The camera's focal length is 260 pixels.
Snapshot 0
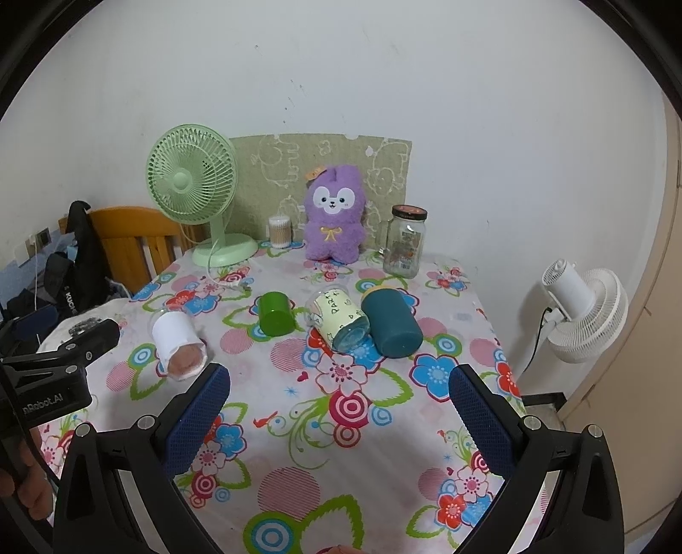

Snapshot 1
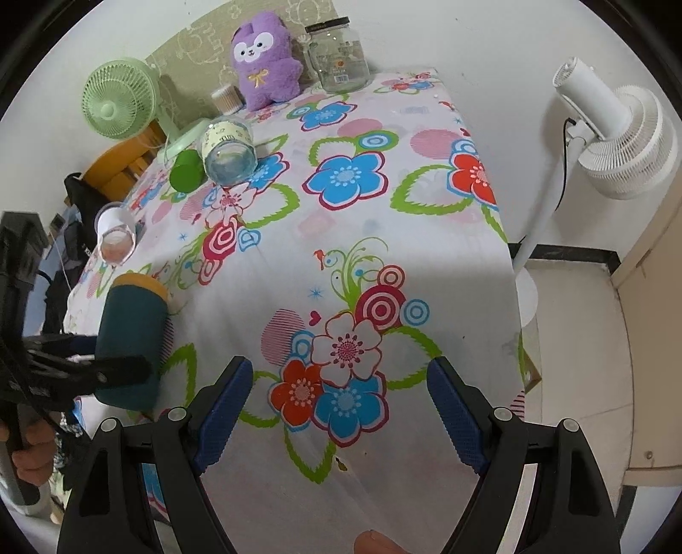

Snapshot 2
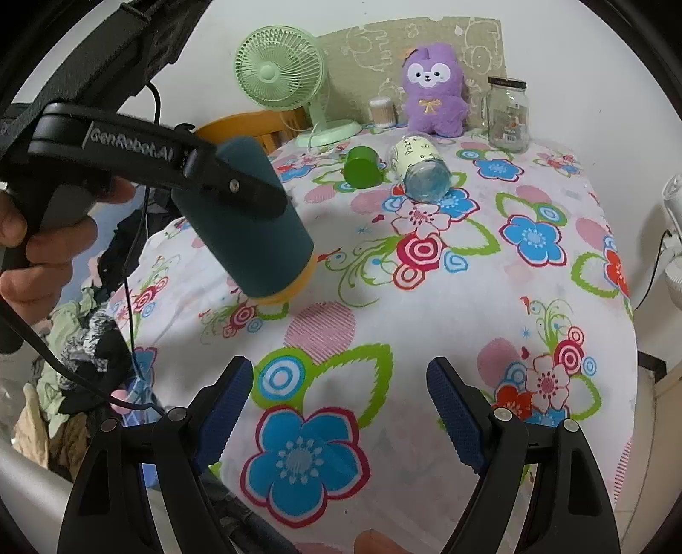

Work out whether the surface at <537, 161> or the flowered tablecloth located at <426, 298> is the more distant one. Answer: The more distant is the surface at <537, 161>.
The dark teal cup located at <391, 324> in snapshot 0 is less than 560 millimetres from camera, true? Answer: Yes
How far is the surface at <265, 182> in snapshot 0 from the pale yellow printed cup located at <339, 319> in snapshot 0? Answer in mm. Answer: They're about 459 millimetres apart.
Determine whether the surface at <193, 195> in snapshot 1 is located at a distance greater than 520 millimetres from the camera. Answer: No
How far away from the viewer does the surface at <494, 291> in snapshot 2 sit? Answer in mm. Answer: Maybe 188 millimetres.
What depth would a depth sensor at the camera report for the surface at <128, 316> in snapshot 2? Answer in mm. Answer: It's 302 millimetres away.
